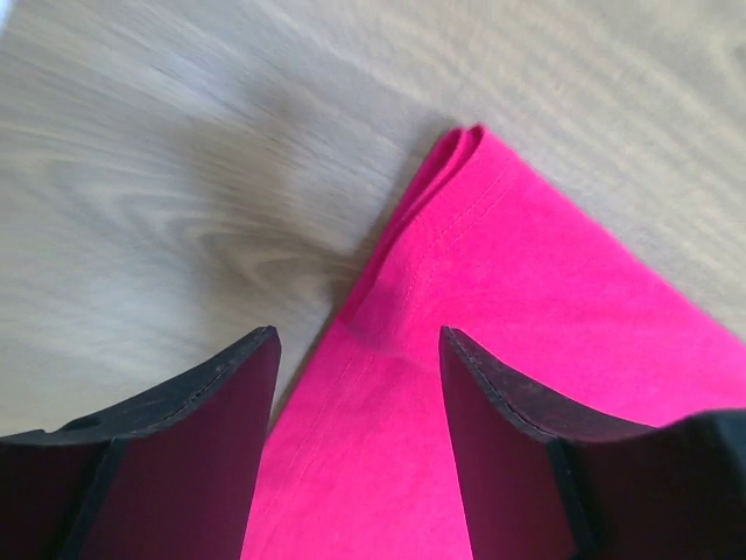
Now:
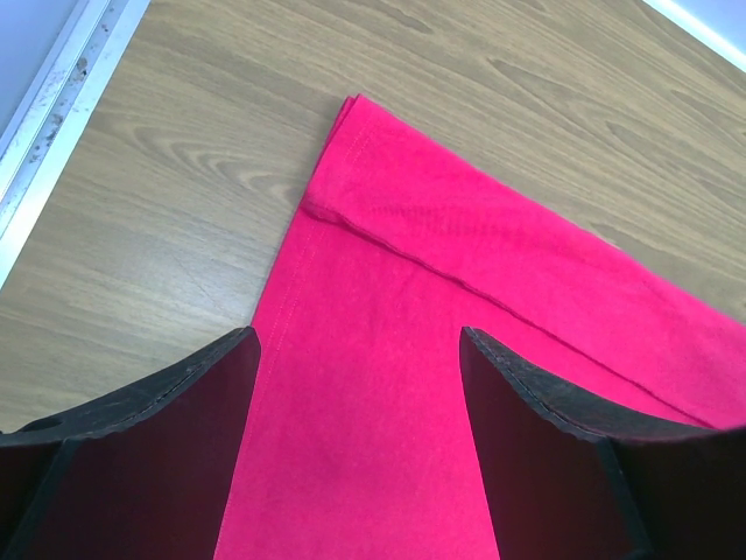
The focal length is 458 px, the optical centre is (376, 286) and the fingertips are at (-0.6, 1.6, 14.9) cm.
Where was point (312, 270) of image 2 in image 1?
[345, 409]
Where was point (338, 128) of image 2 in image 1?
[433, 195]
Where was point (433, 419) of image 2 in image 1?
out of view
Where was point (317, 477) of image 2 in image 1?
out of view
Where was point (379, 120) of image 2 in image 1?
[505, 177]
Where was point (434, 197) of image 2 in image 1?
[559, 310]
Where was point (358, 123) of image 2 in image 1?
[469, 182]
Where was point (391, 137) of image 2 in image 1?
[518, 207]
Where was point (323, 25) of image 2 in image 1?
out of view
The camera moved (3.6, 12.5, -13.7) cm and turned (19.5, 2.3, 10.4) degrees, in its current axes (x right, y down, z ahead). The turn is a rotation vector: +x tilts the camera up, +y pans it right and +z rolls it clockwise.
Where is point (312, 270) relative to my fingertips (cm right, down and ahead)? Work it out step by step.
Match in image 1: (345, 409)
Lens distortion: small
Corrected for the turn = (345, 409) rotated by (-19.5, -2.3, -10.4) degrees = (362, 607)
Shift in y = 607 − 270 = 337 px
Pixels from centre = 607 − 286 = 321 px
Depth = (focal length × move down − pixels from centre × move ahead) / shift = (458 × 12.5 − 321 × (-13.7)) / 337 = (5725 − (-4397.7)) / 337 = 10122.7 / 337 = 30.0 cm
Right of the camera = (x − centre x) × depth / focal length = (312 − 376) × 30.0 / 458 = -4.2 cm
Down from the camera = (y − centre y) × depth / focal length = (270 − 286) × 30.0 / 458 = -1.0 cm
From the fingertips = (right, down, depth) − fingertips = (-4.2, -1.0, 30.0) − (-0.6, 1.6, 14.9) = (-3.6, -2.6, 15.1) cm
If I closed now, would that point be between the fingertips? no
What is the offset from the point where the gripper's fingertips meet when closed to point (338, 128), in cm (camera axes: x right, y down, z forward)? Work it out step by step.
Match in image 1: (433, 195)
Lens distortion: small
Corrected for the turn = (433, 195) rotated by (-19.5, -2.3, -10.4) degrees = (411, 345)
Shift in y = 345 − 128 = 217 px
Pixels from centre = 345 − 286 = 59 px
Depth = (focal length × move down − pixels from centre × move ahead) / shift = (458 × 12.5 − 59 × (-13.7)) / 217 = (5725 − (-808.3)) / 217 = 6533.3 / 217 = 30.1 cm
Right of the camera = (x − centre x) × depth / focal length = (338 − 376) × 30.1 / 458 = -2.5 cm
Down from the camera = (y − centre y) × depth / focal length = (128 − 286) × 30.1 / 458 = -10.4 cm
From the fingertips = (right, down, depth) − fingertips = (-2.5, -10.4, 30.1) − (-0.6, 1.6, 14.9) = (-1.9, -12.0, 15.2) cm
If I closed now, would that point be between the fingertips? no
